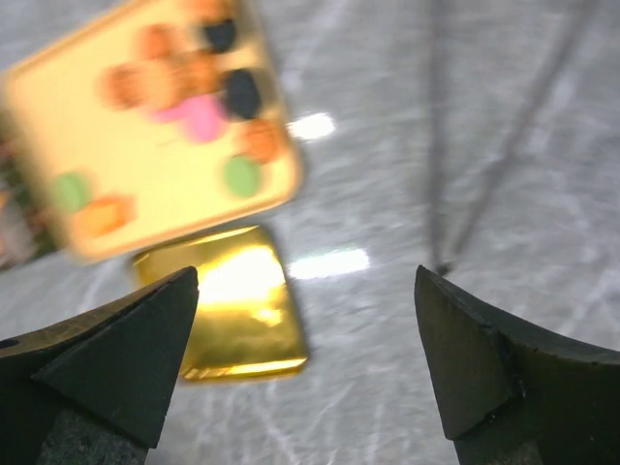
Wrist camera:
is the spot at pixel column 531, row 221 further away than 0.8 metres from cam
Yes or no?
Answer:
No.
Give the 3D distance separating the spot at pixel column 531, row 221 and the spot at pixel column 480, row 281. Use metres. Tell me briefly.
Answer:
About 0.069 metres apart.
If you measured from the camera, would the spot at pixel column 504, row 388 or the spot at pixel column 320, row 275 be closer? Answer in a sentence.
Answer:
It looks like the spot at pixel column 504, row 388 is nearer.
What distance separates the spot at pixel column 296, row 256 from the camera in metres? Answer in a sentence.
Answer:
I'd say 0.391 metres.
Does the spot at pixel column 569, row 29 appear deeper in the image than the spot at pixel column 480, row 281? Yes or no?
Answer:
No.
How far do you reckon the spot at pixel column 569, row 29 is from the spot at pixel column 504, row 388 in metres? Tell me briefly.
Answer:
Around 0.315 metres, point to point.
What's the depth of the spot at pixel column 323, row 296 in this frame in metres? Answer in a sentence.
Answer:
It's roughly 0.397 metres from the lens.
